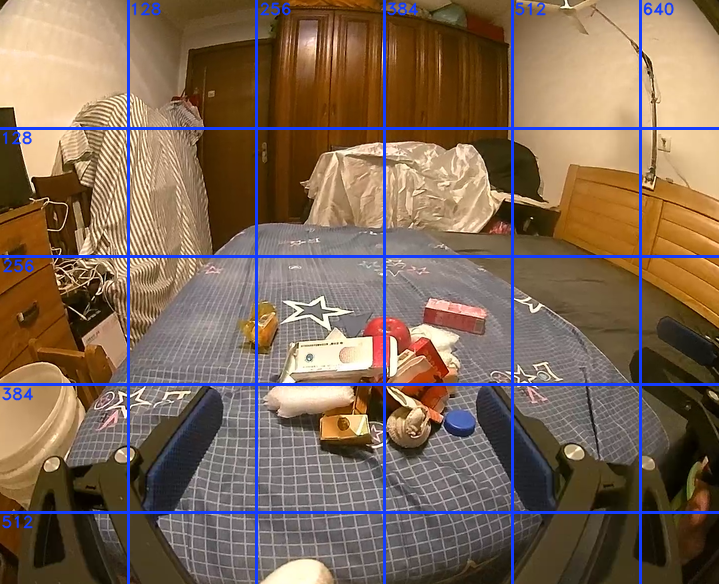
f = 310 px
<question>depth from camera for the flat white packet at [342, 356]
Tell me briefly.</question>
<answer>Around 0.375 metres.</answer>
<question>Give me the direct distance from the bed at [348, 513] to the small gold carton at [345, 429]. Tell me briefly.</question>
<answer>Roughly 0.092 metres in a straight line.</answer>
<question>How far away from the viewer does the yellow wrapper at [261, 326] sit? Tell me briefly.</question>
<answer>Close to 0.469 metres.</answer>
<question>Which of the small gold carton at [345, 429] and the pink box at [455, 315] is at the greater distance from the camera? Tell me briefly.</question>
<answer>My answer is the pink box.</answer>
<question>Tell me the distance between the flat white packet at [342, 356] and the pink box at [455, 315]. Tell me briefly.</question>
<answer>I get 0.306 metres.</answer>
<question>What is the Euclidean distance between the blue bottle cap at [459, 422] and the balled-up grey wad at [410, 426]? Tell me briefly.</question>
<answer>Estimated: 0.084 metres.</answer>
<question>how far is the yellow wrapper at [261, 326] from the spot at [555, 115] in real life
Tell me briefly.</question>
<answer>~2.314 metres</answer>
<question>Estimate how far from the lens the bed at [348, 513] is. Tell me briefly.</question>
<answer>Roughly 0.228 metres from the viewpoint.</answer>
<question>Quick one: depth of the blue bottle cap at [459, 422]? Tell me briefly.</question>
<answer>Its depth is about 0.333 metres.</answer>
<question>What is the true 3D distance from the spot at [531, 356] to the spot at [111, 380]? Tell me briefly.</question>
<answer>Close to 0.719 metres.</answer>
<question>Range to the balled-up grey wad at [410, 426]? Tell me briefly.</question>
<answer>Maybe 0.290 metres.</answer>
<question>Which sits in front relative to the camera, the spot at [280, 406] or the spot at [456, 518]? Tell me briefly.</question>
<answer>The spot at [456, 518] is in front.</answer>
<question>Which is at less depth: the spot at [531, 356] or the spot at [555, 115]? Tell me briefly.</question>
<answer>The spot at [531, 356], by the look of it.</answer>
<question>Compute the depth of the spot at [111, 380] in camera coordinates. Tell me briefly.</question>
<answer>I'd estimate 0.338 metres.</answer>
